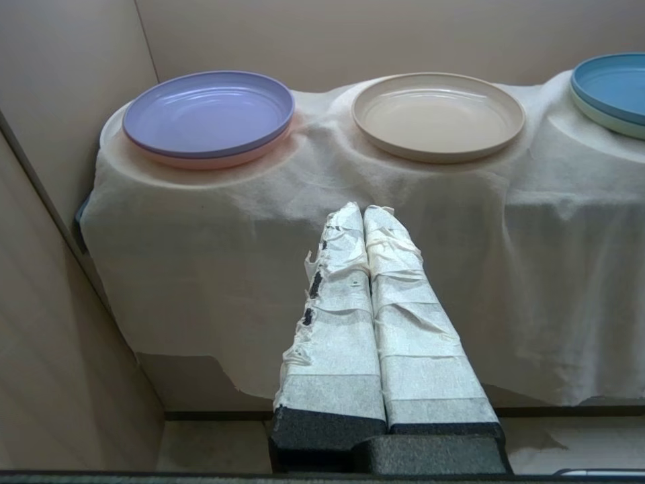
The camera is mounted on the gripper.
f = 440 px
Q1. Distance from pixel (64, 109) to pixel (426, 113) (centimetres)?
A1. ~40.7 centimetres

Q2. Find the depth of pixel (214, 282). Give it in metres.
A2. ~0.484 metres

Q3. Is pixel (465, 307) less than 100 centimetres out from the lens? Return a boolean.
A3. true

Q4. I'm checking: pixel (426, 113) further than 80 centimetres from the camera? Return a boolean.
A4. false

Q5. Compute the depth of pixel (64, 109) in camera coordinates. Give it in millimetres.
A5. ~462 millimetres

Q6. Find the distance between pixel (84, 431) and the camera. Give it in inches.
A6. ~19.4 inches

